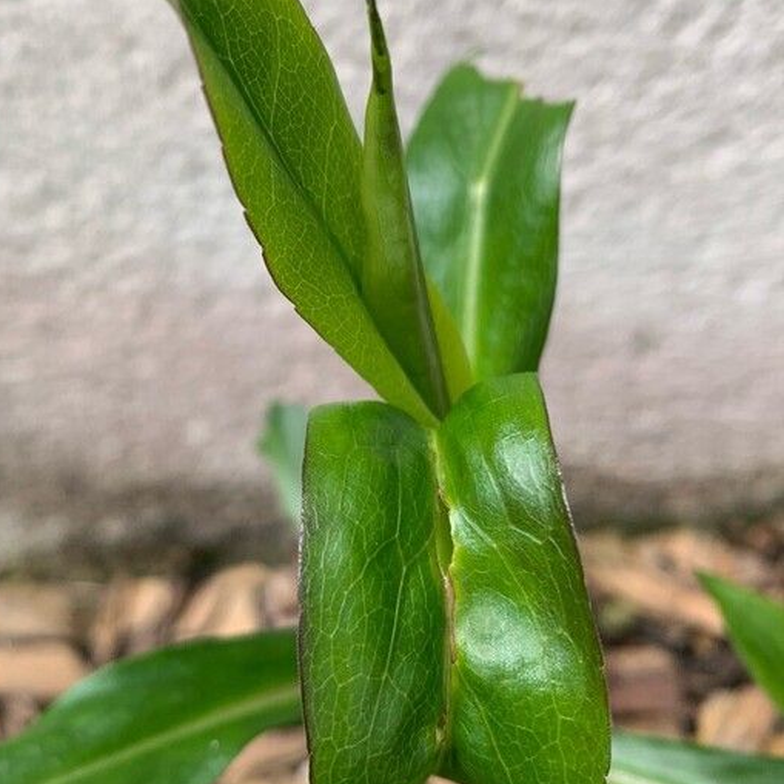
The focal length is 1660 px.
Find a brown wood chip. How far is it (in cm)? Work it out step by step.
Pixel: (647, 584)
Endpoints: (582, 549), (721, 626)
Size in pixels = sqrt((721 - 582)^2 + (626 - 549)^2) = 159 px
True size ≈ 5.5 cm
Depth = focal length * true size / size in pixels = 1660 * 5.5 / 159 = 57.4 cm
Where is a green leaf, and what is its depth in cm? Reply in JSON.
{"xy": [395, 227], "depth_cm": 29.2}
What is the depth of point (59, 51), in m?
0.421
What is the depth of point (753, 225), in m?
0.472
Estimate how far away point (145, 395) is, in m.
0.533
